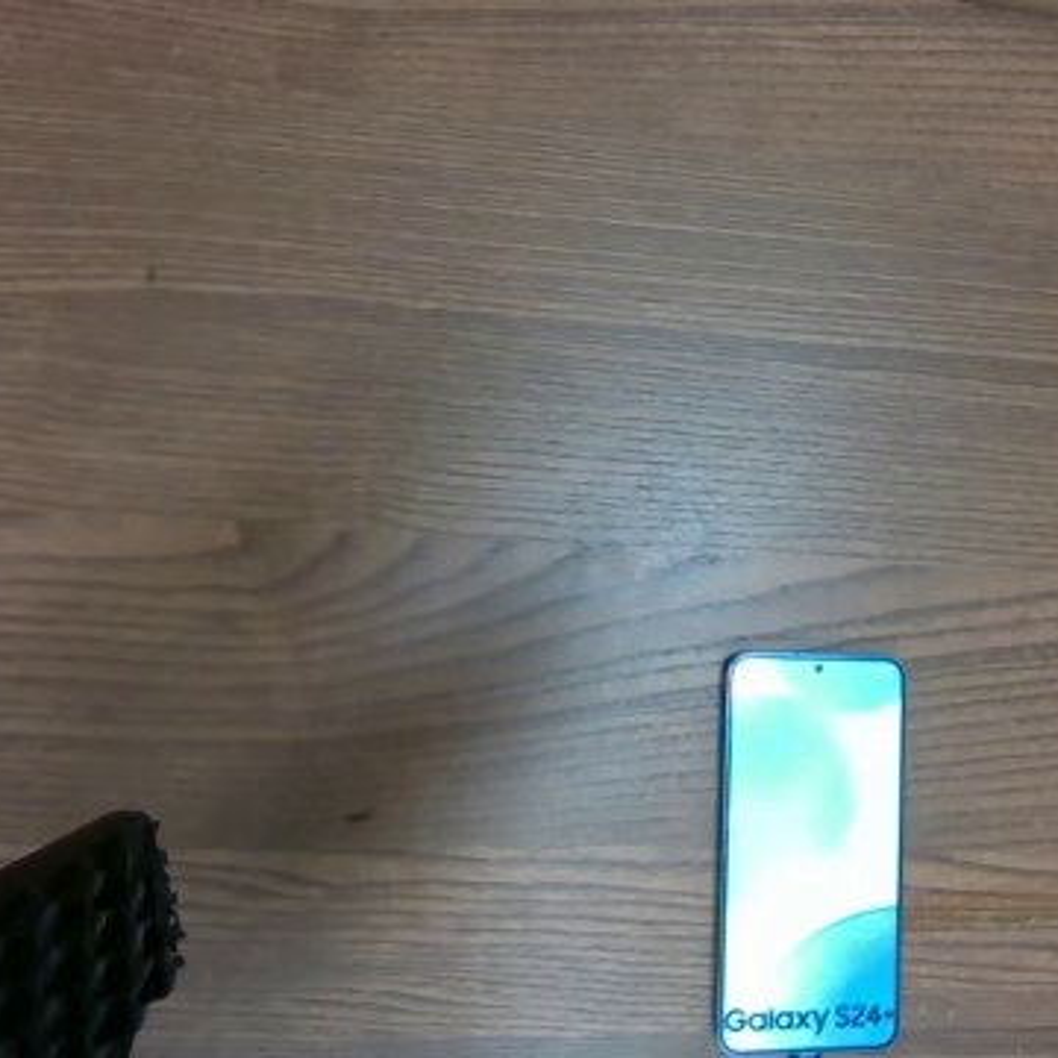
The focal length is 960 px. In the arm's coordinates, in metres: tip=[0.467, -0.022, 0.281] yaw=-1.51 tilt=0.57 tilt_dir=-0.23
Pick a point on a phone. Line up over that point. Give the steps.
Phone: pixel (806, 988)
Going straight down, the gripper lands at: (500, 675)
Gap right in the picture ≈ 0.122 m
Gap up in the picture ≈ -0.123 m
Picture right, in the arm's axes = (cos(yaw), sin(yaw)) = (cos(-1.51), sin(-1.51)) = (0.061, -0.998)
Picture up, in the arm's axes = (-sin(yaw), cos(yaw)) = (0.998, 0.061)
Move = gap right * picture right + gap up * picture up = 0.122 * (0.061, -0.998) + (-0.123) * (0.998, 0.061) = (-0.115, -0.129) m
New position = tip + move = (0.467, -0.022) + (-0.115, -0.129) = (0.352, -0.151) m
Length of the move = sqrt((-0.115)^2 + (-0.129)^2) = 0.173 m
Already lined up (within 0.02 m)? 0.173 >= 0.02, so no
